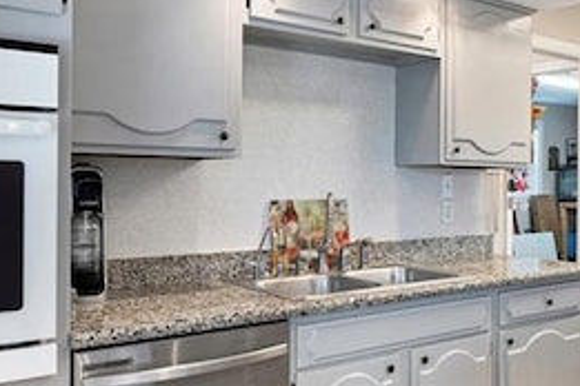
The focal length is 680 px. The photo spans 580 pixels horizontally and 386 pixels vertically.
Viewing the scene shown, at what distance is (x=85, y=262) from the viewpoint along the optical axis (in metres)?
2.25

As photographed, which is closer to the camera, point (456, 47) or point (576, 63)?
point (456, 47)

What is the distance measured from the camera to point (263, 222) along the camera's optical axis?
2791mm

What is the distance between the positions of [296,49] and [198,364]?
142 centimetres

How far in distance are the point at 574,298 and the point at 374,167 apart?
108 cm

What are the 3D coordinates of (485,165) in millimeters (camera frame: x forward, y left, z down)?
(3041, -904, -128)

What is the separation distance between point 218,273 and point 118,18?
39.4 inches

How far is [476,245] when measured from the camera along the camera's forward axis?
3.42m

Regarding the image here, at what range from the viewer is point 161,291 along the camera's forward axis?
96.7 inches

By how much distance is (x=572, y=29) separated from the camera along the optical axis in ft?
12.8

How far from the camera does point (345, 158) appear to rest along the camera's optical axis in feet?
9.90

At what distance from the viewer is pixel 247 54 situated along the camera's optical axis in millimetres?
2761

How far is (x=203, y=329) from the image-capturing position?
1.95 m

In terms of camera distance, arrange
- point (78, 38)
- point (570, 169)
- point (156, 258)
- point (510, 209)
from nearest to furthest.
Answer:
point (78, 38), point (156, 258), point (510, 209), point (570, 169)

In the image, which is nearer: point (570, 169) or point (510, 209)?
point (510, 209)

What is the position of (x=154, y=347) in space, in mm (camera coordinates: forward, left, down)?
(1889, 346, 411)

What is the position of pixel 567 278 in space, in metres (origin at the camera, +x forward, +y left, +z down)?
(2.82, -1.21, 0.37)

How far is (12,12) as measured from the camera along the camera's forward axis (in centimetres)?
175

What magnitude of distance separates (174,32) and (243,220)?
2.69 ft

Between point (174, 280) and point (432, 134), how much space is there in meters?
1.23

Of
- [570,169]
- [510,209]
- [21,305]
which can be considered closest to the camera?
[21,305]

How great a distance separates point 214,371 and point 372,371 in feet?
1.93

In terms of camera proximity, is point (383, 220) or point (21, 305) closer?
point (21, 305)
